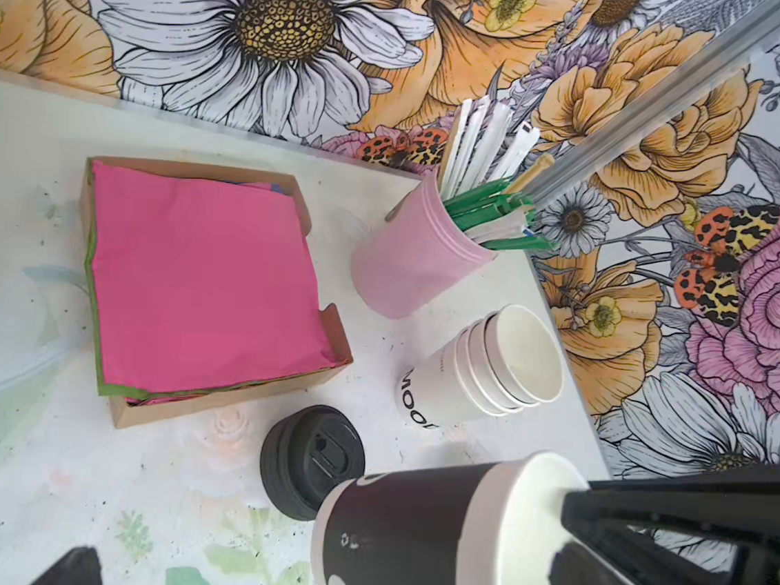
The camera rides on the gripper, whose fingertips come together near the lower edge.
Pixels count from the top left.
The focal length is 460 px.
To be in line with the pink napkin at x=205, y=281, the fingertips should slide four inches left.
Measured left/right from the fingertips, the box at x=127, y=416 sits six inches left.
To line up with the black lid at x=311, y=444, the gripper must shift left.
